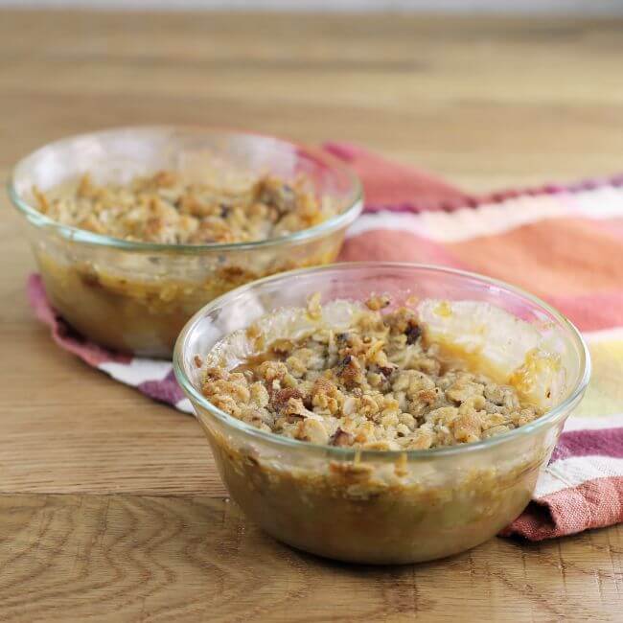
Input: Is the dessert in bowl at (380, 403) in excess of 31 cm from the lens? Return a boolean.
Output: True
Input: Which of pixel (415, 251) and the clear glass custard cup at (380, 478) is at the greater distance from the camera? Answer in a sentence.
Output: Depth comparison of pixel (415, 251) and the clear glass custard cup at (380, 478): the farther is pixel (415, 251).
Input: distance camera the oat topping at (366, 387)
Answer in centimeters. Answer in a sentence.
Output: The range from the camera to the oat topping at (366, 387) is 48.5 cm.
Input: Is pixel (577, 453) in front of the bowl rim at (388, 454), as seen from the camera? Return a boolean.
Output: False
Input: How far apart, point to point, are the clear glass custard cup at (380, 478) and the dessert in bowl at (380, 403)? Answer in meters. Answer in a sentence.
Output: Measured point to point, the clear glass custard cup at (380, 478) and the dessert in bowl at (380, 403) are 0.046 m apart.
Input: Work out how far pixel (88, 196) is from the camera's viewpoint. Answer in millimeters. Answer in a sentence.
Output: The range from the camera to pixel (88, 196) is 611 mm.
